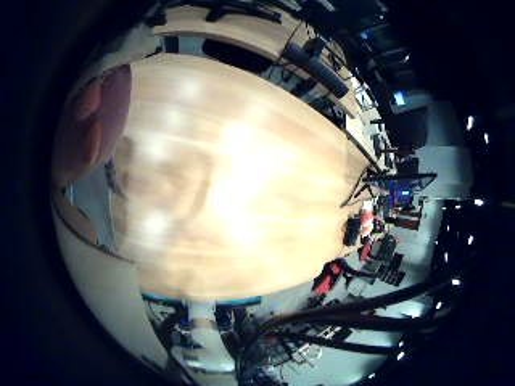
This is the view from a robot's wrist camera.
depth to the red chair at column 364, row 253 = 1572 mm
